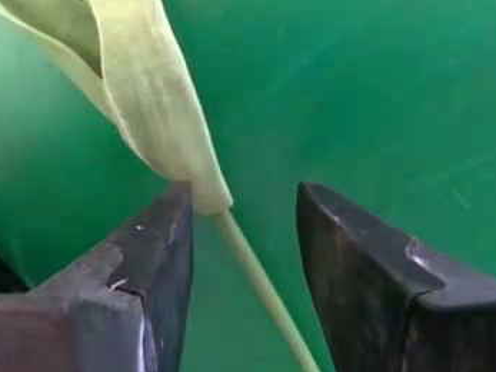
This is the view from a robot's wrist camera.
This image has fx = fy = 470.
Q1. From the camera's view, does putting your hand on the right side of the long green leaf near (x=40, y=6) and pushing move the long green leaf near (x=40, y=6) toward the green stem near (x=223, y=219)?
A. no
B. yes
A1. A

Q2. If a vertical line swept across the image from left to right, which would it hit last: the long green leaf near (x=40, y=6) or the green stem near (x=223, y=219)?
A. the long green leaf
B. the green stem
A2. B

